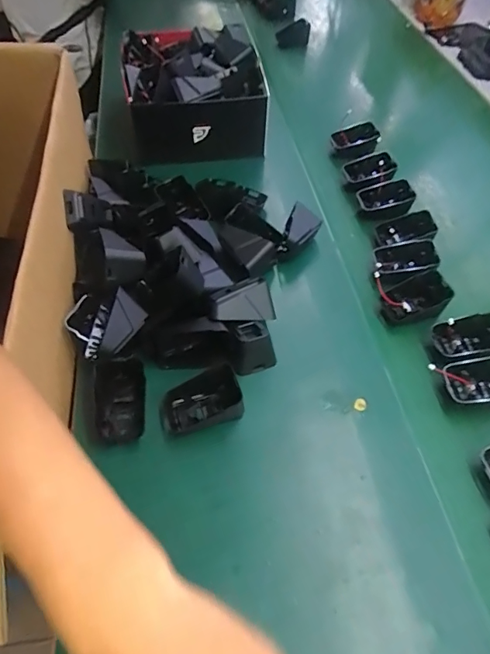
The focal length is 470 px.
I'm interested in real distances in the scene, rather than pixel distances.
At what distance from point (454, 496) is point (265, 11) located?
1.191 metres

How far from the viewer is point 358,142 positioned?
0.712 metres

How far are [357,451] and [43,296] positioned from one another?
309mm

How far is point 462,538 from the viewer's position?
373mm

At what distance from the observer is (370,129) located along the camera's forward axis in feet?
2.379

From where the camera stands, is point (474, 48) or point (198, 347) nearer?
point (198, 347)

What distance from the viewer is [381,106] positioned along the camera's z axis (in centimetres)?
132.2

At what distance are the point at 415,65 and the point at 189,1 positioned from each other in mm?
576

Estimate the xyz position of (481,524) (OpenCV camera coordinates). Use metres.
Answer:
(0.191, 0.160, 0.384)

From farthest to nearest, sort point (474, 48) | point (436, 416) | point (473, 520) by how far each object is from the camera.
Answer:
point (474, 48) → point (436, 416) → point (473, 520)

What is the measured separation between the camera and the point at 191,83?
2.056 feet

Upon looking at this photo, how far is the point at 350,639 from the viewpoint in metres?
0.323

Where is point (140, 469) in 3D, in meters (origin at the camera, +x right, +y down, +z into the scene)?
(-0.083, 0.113, 0.373)

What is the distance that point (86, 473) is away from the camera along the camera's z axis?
0.803ft

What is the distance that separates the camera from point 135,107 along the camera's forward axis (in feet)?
2.031

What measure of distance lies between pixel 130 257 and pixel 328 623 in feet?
1.098

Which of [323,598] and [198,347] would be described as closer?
[323,598]

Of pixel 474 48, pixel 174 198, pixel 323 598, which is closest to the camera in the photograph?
pixel 323 598

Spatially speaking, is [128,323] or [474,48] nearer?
[128,323]

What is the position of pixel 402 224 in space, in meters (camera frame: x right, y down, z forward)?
(0.194, -0.127, 0.584)

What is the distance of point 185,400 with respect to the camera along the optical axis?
0.425m

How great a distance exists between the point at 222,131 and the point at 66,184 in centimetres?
26.1
